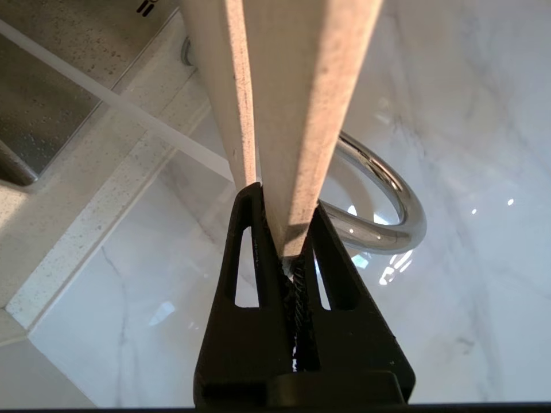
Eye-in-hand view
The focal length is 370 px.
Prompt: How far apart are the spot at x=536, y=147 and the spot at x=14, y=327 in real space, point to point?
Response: approximately 0.669 metres

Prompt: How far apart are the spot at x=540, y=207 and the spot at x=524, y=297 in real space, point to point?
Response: approximately 0.107 metres

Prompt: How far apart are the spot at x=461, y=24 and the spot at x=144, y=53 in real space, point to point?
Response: approximately 0.403 metres

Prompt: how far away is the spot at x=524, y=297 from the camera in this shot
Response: approximately 0.440 metres

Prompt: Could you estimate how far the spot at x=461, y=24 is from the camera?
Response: approximately 0.496 metres

